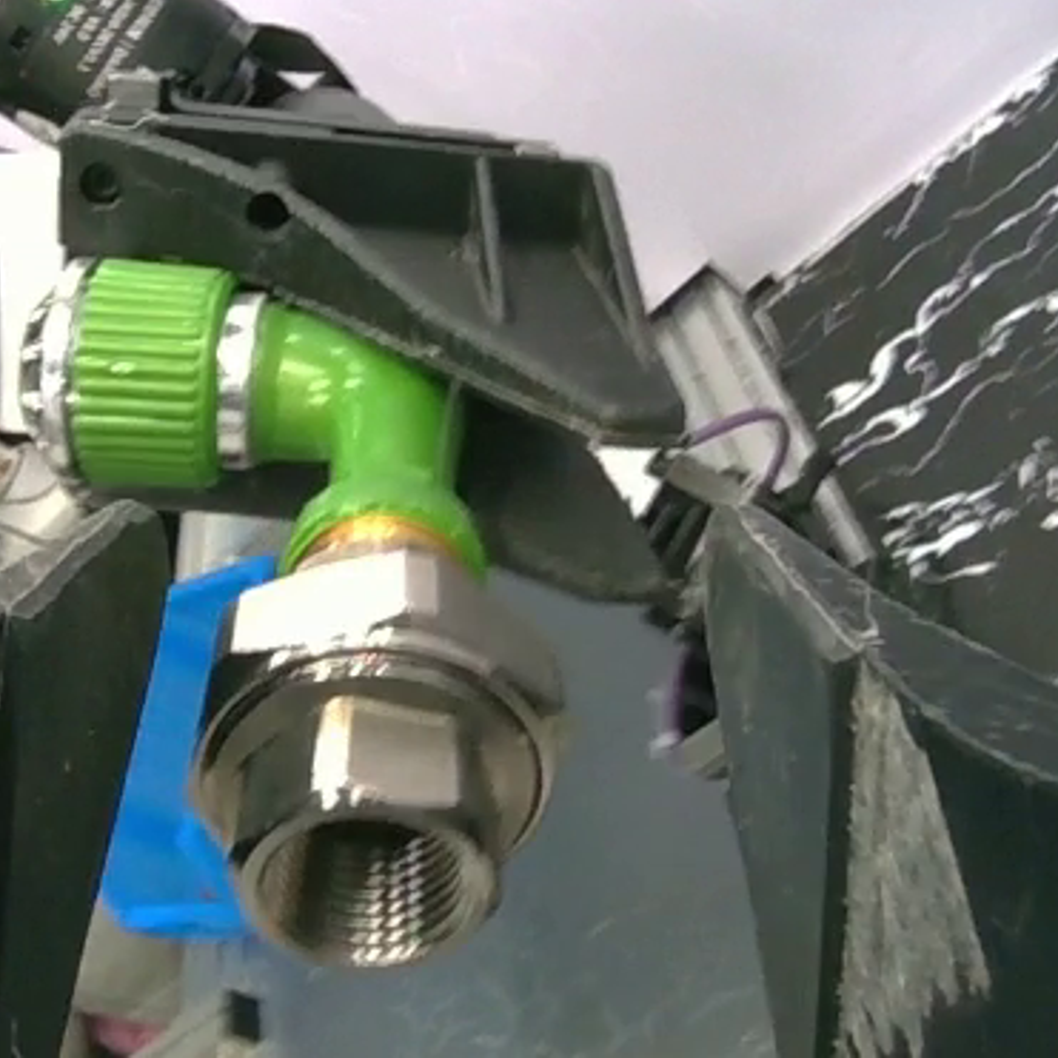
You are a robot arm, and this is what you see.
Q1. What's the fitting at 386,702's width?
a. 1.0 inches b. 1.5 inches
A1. b

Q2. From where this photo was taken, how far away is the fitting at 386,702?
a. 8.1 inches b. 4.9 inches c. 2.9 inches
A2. b

